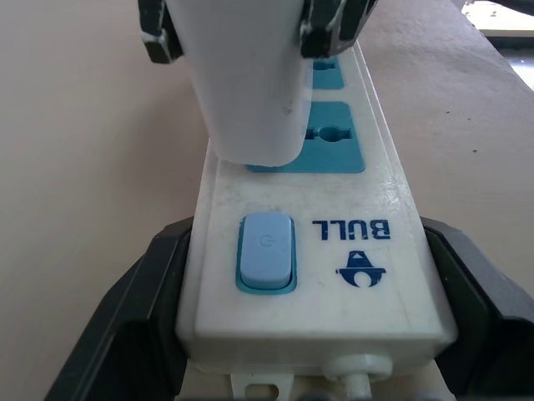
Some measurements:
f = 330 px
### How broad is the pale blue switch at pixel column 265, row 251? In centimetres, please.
1.1 centimetres.

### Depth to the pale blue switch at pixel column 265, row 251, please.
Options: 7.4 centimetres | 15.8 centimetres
7.4 centimetres

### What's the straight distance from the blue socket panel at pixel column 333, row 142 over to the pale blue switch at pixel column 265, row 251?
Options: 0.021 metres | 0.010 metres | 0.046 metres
0.046 metres

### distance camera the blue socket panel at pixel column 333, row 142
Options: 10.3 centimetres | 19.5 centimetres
10.3 centimetres

